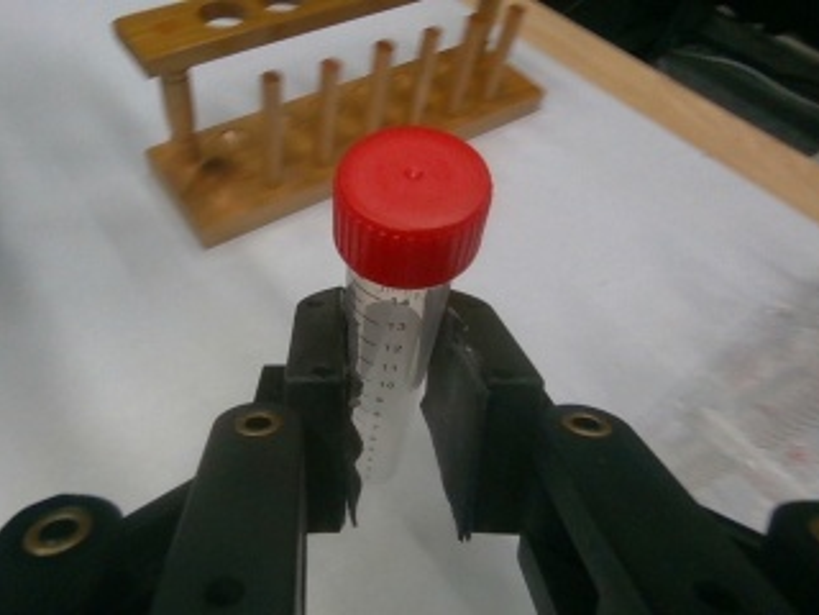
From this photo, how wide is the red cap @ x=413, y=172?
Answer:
About 0.6 in.
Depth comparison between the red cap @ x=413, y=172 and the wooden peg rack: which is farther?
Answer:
The wooden peg rack.
